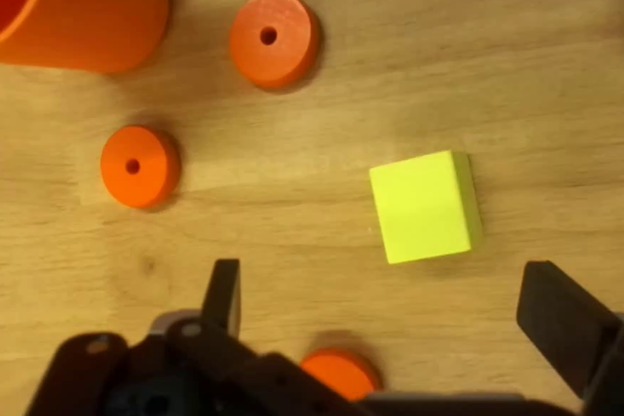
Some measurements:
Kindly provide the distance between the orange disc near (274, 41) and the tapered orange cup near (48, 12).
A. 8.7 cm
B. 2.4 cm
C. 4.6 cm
A.
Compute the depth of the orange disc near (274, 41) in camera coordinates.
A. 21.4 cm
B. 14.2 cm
A.
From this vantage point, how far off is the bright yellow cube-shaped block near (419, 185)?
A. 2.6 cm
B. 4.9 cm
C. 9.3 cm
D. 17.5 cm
D.
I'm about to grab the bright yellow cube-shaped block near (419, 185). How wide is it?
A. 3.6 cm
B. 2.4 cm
A.
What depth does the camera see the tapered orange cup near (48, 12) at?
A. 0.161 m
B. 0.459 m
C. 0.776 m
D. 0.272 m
A.
